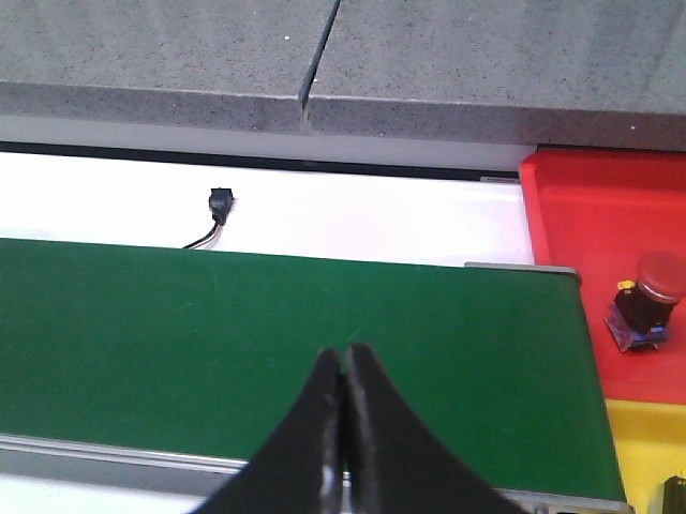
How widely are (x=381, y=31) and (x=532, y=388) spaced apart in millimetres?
400

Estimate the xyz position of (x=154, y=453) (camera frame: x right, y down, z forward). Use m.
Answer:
(-0.103, 0.117, 0.298)

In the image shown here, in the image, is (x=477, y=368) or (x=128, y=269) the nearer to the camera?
(x=477, y=368)

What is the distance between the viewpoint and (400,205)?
51.9 cm

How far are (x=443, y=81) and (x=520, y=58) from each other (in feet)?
0.28

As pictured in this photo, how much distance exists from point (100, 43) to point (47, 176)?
0.496 feet

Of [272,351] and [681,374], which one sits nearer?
[272,351]

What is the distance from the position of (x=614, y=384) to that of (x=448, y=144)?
26.1 centimetres

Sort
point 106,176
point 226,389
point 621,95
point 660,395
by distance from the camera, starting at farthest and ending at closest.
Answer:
point 106,176 → point 621,95 → point 660,395 → point 226,389

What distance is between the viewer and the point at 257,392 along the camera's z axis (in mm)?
317

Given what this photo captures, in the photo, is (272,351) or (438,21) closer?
(272,351)

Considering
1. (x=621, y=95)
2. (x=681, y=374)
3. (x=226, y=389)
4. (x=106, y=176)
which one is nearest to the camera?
(x=226, y=389)

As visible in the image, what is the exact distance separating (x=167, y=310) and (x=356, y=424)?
297 millimetres

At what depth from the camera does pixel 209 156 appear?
576 millimetres

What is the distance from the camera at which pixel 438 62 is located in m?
0.51

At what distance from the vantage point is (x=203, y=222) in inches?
20.18

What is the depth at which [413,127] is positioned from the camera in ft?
1.60

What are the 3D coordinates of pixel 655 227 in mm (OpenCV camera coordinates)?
(287, -15, 485)

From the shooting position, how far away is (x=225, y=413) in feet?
1.01

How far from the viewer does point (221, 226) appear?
1.657ft

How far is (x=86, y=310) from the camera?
0.36m

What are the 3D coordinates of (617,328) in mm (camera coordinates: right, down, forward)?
(209, 63, 401)

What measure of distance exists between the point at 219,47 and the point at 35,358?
1.150 ft
